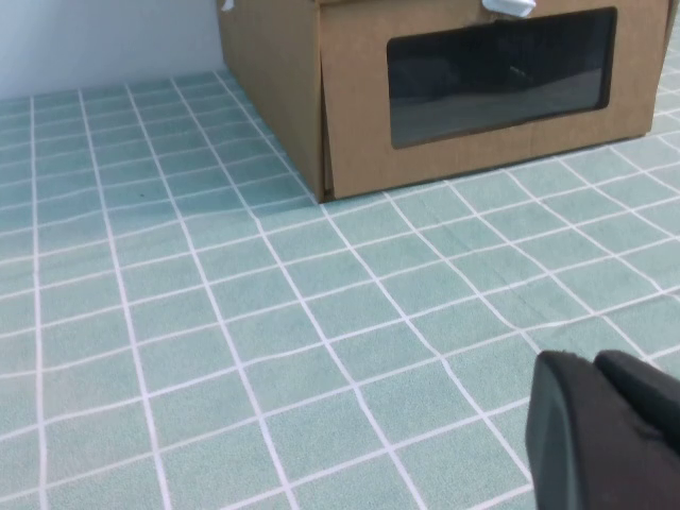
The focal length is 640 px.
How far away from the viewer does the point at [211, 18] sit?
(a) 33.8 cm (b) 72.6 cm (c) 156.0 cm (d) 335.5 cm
(b) 72.6 cm
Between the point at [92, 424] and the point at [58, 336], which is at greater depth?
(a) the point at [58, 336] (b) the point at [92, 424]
(a) the point at [58, 336]
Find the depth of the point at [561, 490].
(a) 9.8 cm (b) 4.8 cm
(a) 9.8 cm
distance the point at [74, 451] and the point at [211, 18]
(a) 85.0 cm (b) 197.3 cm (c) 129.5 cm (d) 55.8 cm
(d) 55.8 cm
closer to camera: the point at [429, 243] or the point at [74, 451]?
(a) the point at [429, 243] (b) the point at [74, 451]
(b) the point at [74, 451]
